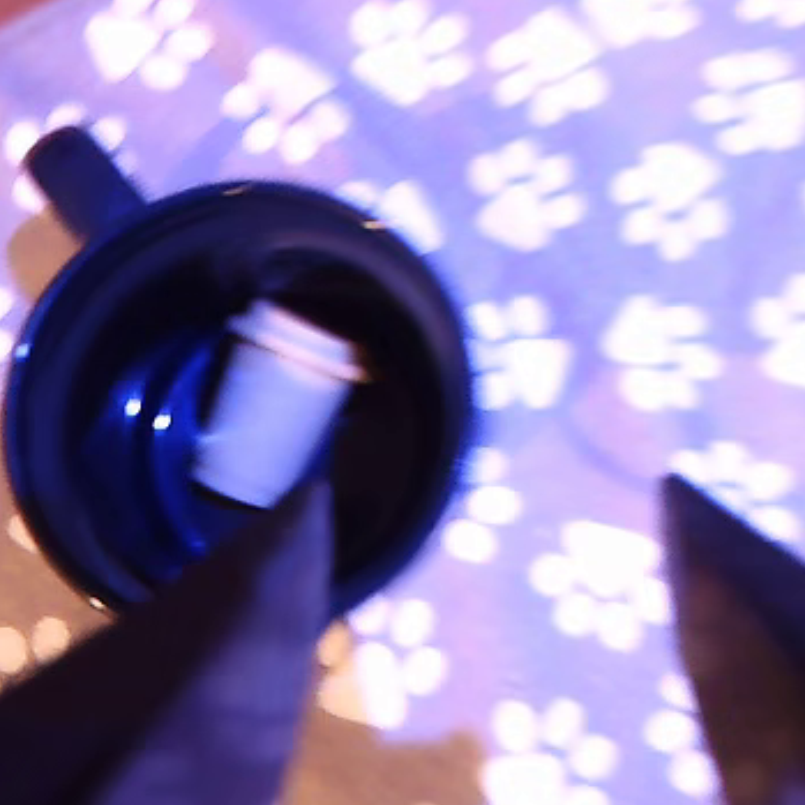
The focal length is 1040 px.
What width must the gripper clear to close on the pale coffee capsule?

0.025 metres.

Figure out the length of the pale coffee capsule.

0.039 metres.

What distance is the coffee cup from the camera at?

0.187 metres.

